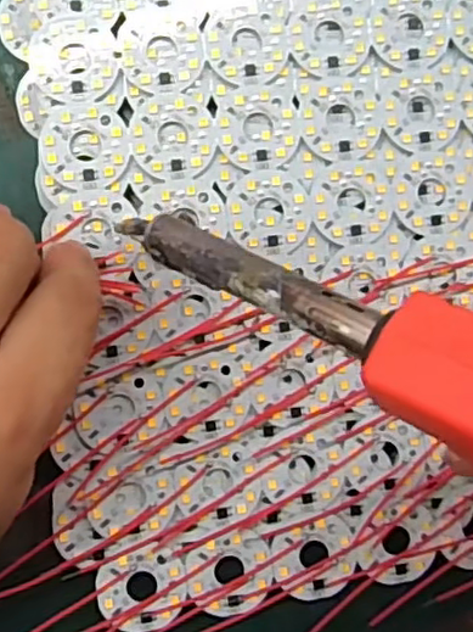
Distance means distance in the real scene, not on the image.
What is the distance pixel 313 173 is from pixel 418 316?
11.1 cm

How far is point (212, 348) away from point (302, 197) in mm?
63

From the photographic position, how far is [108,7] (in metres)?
0.25

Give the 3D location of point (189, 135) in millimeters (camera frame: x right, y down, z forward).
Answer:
(-17, -64, 257)

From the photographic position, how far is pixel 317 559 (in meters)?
0.27

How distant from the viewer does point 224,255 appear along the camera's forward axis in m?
0.20

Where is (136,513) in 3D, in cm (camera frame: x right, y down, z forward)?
(-3.5, 6.8, 25.8)

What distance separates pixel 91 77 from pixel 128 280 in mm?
72

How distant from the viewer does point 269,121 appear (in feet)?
0.86

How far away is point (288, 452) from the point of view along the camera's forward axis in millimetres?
266

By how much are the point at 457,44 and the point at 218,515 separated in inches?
7.61

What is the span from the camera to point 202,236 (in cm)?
21.1

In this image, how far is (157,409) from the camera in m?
0.26

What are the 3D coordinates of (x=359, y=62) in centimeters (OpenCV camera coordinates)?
(4.5, -9.3, 26.7)

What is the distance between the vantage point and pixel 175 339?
0.848 feet

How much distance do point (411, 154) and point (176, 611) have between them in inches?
7.22

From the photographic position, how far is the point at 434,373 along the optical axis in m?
0.16

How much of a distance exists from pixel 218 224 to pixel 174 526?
107 millimetres
